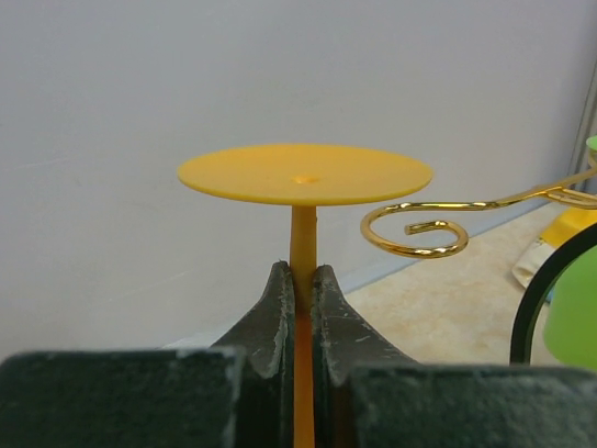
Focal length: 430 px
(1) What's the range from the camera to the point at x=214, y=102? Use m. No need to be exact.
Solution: 0.41 m.
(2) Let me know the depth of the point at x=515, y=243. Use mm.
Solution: 647 mm.
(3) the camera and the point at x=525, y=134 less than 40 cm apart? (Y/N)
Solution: N.
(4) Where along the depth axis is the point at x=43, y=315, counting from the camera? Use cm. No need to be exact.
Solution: 40 cm.
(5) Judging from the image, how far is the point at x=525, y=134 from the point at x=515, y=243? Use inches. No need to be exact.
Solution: 7 in.
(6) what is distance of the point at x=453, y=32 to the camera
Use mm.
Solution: 529 mm.
